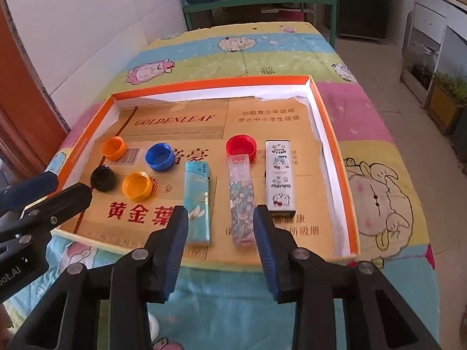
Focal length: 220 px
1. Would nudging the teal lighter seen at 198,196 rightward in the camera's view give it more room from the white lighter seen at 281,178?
No
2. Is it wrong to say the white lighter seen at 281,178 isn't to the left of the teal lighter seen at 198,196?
No
